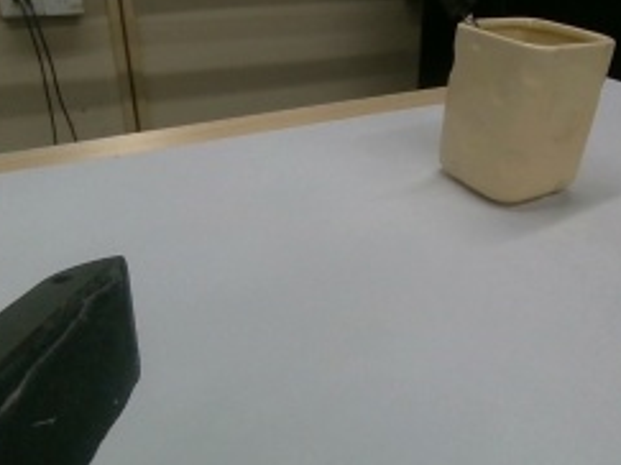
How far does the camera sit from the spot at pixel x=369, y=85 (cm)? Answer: I'd estimate 186.7cm.
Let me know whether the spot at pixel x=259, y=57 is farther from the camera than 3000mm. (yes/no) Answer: No.
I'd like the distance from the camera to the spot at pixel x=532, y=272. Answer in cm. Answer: Close to 31.0cm.
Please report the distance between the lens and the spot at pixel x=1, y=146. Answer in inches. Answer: The spot at pixel x=1, y=146 sits about 54.4in away.
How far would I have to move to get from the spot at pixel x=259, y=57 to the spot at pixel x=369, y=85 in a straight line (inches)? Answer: That's roughly 16.5in.
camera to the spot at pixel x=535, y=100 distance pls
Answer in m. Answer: Estimated at 0.334m.
